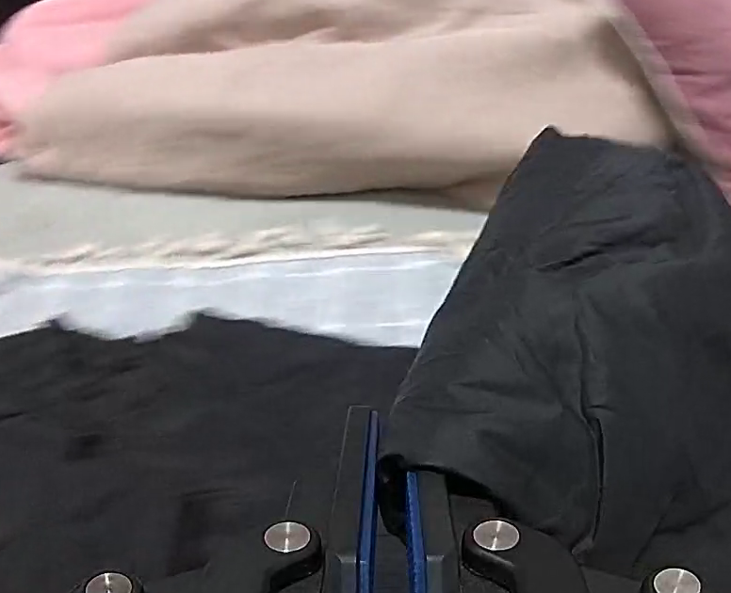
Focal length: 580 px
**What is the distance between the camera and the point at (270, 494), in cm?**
It's about 32.1 centimetres away.

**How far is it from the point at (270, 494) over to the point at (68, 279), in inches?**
Estimated: 13.2 inches.

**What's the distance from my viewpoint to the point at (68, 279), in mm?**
Roughly 519 millimetres.

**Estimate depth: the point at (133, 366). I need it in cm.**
It's 41.3 centimetres away.

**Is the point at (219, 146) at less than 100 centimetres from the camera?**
yes

